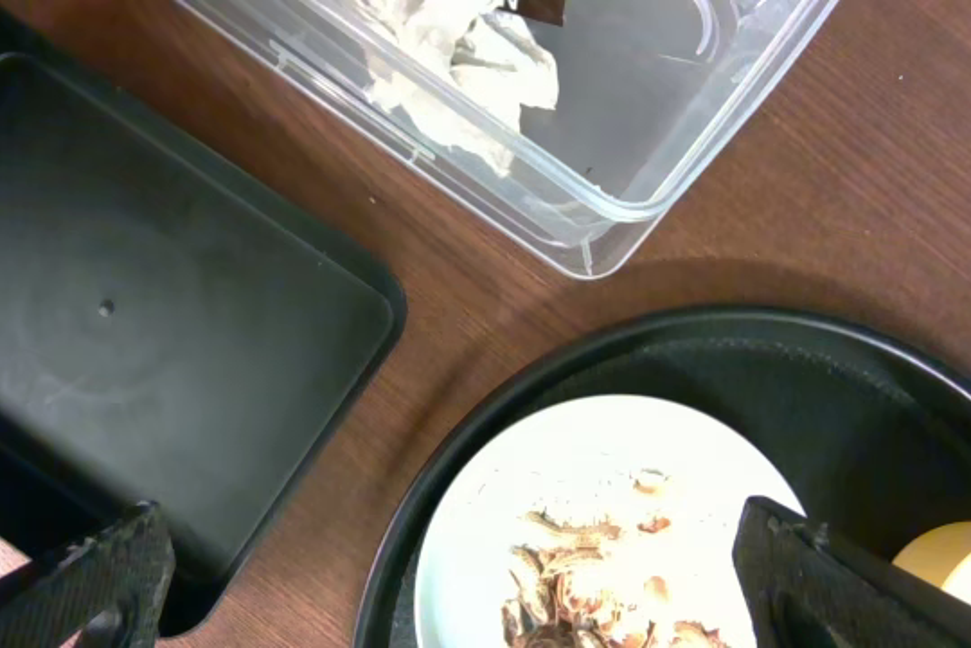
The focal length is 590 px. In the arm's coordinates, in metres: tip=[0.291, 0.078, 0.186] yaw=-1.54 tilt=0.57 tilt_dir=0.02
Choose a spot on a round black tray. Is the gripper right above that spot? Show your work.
Round black tray: pixel (890, 441)
Where the gripper would land: (452, 441)
Gap right in the picture: about 0.219 m
Gap up in the picture: about 0.000 m
Picture right, in the arm's axes = (cos(yaw), sin(yaw)) = (cos(-1.54), sin(-1.54)) = (0.031, -1.000)
Picture up, in the arm's axes = (-sin(yaw), cos(yaw)) = (1.000, 0.031)
Move = gap right * picture right + gap up * picture up = 0.219 * (0.031, -1.000) + 0.000 * (1.000, 0.031) = (0.007, -0.219) m
New position = tip + move = (0.291, 0.078) + (0.007, -0.219) = (0.298, -0.141) m
Distance to move = sqrt(0.007^2 + (-0.219)^2) = 0.219 m
Lined up (within 0.02 m)? 0.219 >= 0.02, so no
